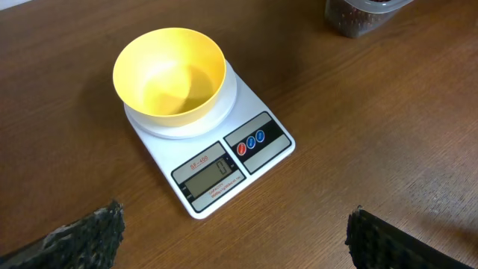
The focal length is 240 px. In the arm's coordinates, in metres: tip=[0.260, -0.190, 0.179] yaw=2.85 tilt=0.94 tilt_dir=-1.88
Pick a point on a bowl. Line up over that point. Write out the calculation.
Bowl: at (169, 64)
Spot straight below the gripper: (234, 247)
Gap right in the picture ≈ -0.085 m
Gap up in the picture ≈ 0.208 m
Picture right, in the arm's axes = (cos(yaw), sin(yaw)) = (cos(2.85), sin(2.85)) = (-0.958, 0.287)
Picture up, in the arm's axes = (-sin(yaw), cos(yaw)) = (-0.287, -0.958)
Move = gap right · picture right + gap up · picture up = -0.085 · (-0.958, 0.287) + 0.208 · (-0.287, -0.958) = (0.022, -0.224) m
Target = tip + move = (0.260, -0.190) + (0.022, -0.224) = (0.282, -0.414) m
Length of the move = √(0.022² + (-0.224)²) = 0.225 m
Lined up before the move (within 0.02 m)? 0.225 ≥ 0.02, so no
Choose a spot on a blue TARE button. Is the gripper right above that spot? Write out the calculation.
Blue TARE button: at (259, 134)
Spot straight below the gripper: (234, 247)
Gap right in the picture ≈ 0.030 m
Gap up in the picture ≈ 0.127 m
Picture right, in the arm's axes = (cos(yaw), sin(yaw)) = (cos(2.85), sin(2.85)) = (-0.958, 0.287)
Picture up, in the arm's axes = (-sin(yaw), cos(yaw)) = (-0.287, -0.958)
Move = gap right · picture right + gap up · picture up = 0.030 · (-0.958, 0.287) + 0.127 · (-0.287, -0.958) = (-0.065, -0.113) m
Target = tip + move = (0.260, -0.190) + (-0.065, -0.113) = (0.195, -0.303) m
Length of the move = √((-0.065)² + (-0.113)²) = 0.130 m
Lined up (within 0.02 m)? 0.130 ≥ 0.02, so no
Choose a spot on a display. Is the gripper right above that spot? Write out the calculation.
Display: at (218, 170)
Spot straight below the gripper: (234, 247)
Gap right in the picture ≈ -0.019 m
Gap up in the picture ≈ 0.080 m
Picture right, in the arm's axes = (cos(yaw), sin(yaw)) = (cos(2.85), sin(2.85)) = (-0.958, 0.287)
Picture up, in the arm's axes = (-sin(yaw), cos(yaw)) = (-0.287, -0.958)
Move = gap right · picture right + gap up · picture up = -0.019 · (-0.958, 0.287) + 0.080 · (-0.287, -0.958) = (-0.005, -0.082) m
Target = tip + move = (0.260, -0.190) + (-0.005, -0.082) = (0.255, -0.272) m
Length of the move = √((-0.005)² + (-0.082)²) = 0.082 m
Lined up (within 0.02 m)? 0.082 ≥ 0.02, so no
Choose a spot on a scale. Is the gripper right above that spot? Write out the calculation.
Scale: at (214, 153)
Spot straight below the gripper: (234, 247)
Gap right in the picture ≈ -0.025 m
Gap up in the picture ≈ 0.099 m
Picture right, in the arm's axes = (cos(yaw), sin(yaw)) = (cos(2.85), sin(2.85)) = (-0.958, 0.287)
Picture up, in the arm's axes = (-sin(yaw), cos(yaw)) = (-0.287, -0.958)
Move = gap right · picture right + gap up · picture up = -0.025 · (-0.958, 0.287) + 0.099 · (-0.287, -0.958) = (-0.004, -0.102) m
Target = tip + move = (0.260, -0.190) + (-0.004, -0.102) = (0.256, -0.292) m
Length of the move = √((-0.004)² + (-0.102)²) = 0.102 m
Lined up (within 0.02 m)? 0.102 ≥ 0.02, so no
